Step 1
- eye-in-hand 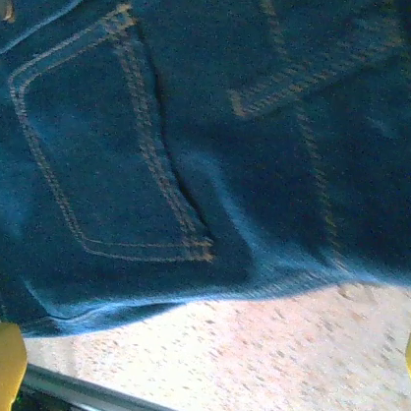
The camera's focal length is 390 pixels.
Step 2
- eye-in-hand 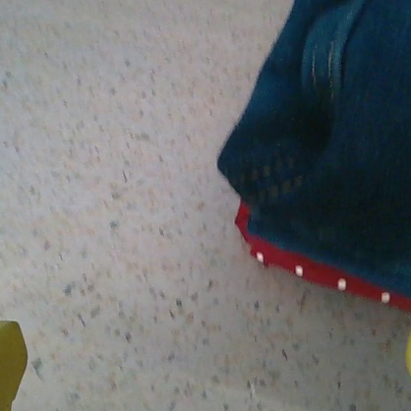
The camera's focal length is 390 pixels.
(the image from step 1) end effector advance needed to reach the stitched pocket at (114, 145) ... 13.1 centimetres.
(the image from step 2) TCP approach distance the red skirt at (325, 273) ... 5.2 centimetres.
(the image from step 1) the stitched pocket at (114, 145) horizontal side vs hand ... Left.
